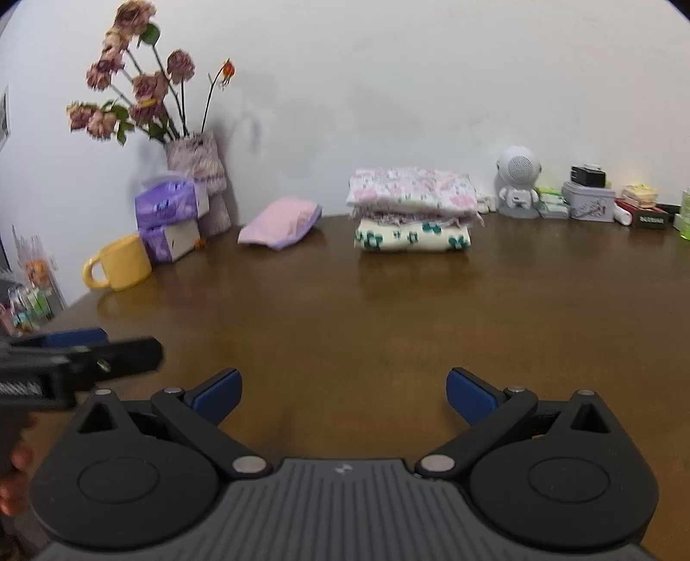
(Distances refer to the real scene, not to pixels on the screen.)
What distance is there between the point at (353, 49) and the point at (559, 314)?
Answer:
~60.4 cm
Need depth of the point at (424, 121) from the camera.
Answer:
~55.9 cm
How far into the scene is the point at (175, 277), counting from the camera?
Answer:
~49.0 cm
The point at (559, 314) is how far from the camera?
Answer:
~25.3 cm
